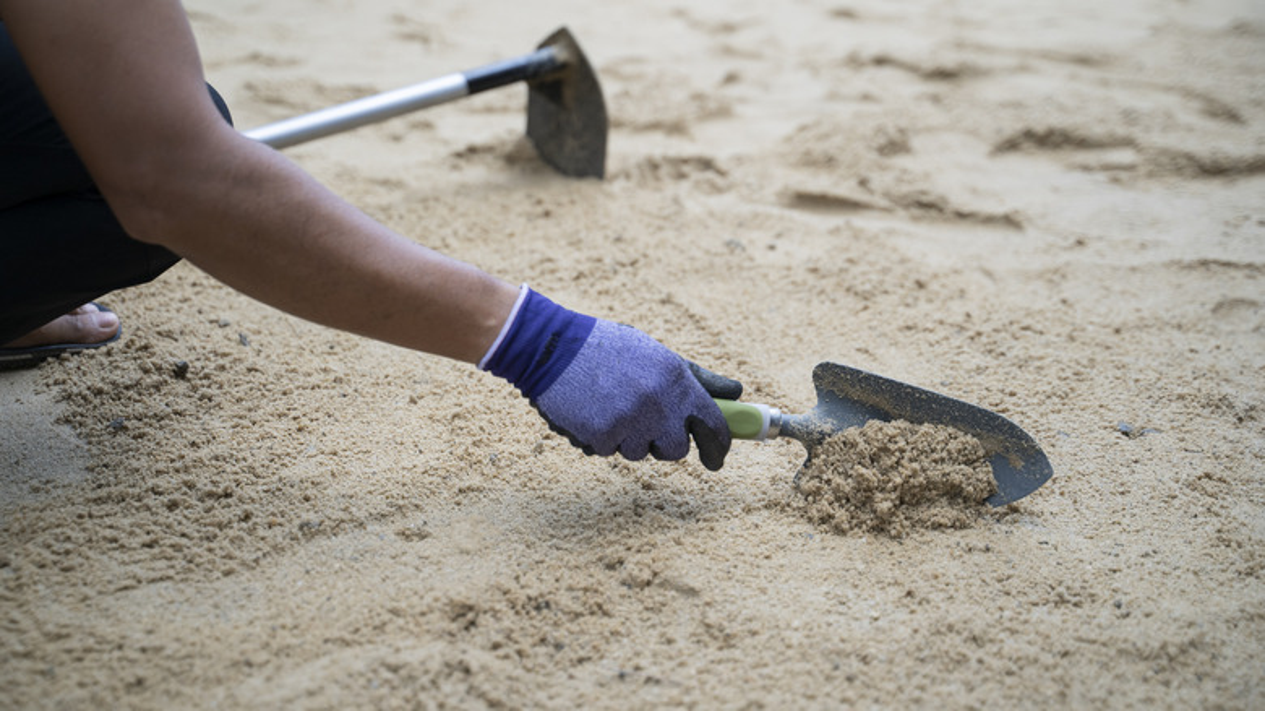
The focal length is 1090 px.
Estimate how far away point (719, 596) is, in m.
0.687
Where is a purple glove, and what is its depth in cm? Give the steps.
Location: (608, 383)
Edge pixels: (501, 331), (728, 442)
Size in the image = √((728 - 501)² + (442 - 331)²) = 253 px
Actual size ≈ 16.1 cm
Distance = focal length · actual size / size in the image = 1090 · 16.1 / 253 = 69.4 cm
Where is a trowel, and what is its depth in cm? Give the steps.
Location: (896, 405)
Edge pixels: (717, 401), (1045, 453)
Size in the image = √((1045 - 717)² + (453 - 401)²) = 332 px
Actual size ≈ 22.9 cm
Distance = focal length · actual size / size in the image = 1090 · 22.9 / 332 = 75.2 cm
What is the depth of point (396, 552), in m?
0.706
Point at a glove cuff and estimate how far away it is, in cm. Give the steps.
Location: (537, 343)
Edge pixels: (503, 377), (568, 309)
Size in the image = √((568 - 503)² + (377 - 309)²) = 94 px
Actual size ≈ 5.9 cm
Distance = focal length · actual size / size in the image = 1090 · 5.9 / 94 = 68.4 cm
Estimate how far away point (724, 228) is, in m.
1.105
